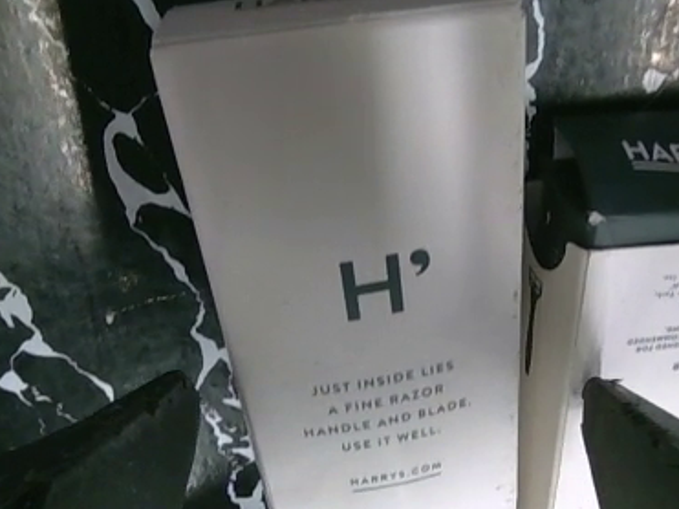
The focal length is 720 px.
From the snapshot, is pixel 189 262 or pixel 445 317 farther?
pixel 189 262

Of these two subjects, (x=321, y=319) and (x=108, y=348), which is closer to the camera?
(x=321, y=319)

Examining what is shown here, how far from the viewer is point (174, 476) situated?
13.4cm

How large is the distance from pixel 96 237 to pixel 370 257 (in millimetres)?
65

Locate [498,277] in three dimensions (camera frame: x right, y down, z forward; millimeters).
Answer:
(29, 4, 129)

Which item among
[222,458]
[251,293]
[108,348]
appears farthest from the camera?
[222,458]

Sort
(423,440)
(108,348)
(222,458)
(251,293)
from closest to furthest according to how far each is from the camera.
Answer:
1. (251,293)
2. (423,440)
3. (108,348)
4. (222,458)

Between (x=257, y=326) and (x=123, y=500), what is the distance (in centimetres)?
3.6

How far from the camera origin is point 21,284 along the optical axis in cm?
15.9

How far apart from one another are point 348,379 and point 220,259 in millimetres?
35

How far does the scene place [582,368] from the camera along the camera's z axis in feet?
0.469

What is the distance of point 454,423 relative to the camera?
145 mm

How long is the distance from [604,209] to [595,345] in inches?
1.15

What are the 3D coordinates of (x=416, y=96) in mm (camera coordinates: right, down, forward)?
(12, -24, 111)

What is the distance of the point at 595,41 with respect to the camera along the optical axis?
0.147 metres

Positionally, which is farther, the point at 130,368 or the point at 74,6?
the point at 130,368

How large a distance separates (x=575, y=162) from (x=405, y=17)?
5.1 cm

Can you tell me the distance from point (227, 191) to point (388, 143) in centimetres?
2.7

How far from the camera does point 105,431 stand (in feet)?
0.359

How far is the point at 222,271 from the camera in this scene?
0.123 m

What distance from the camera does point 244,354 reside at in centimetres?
13.1

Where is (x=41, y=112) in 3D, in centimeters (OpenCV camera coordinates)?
(-5.6, -2.7, 14.3)

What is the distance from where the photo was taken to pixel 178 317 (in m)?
0.167
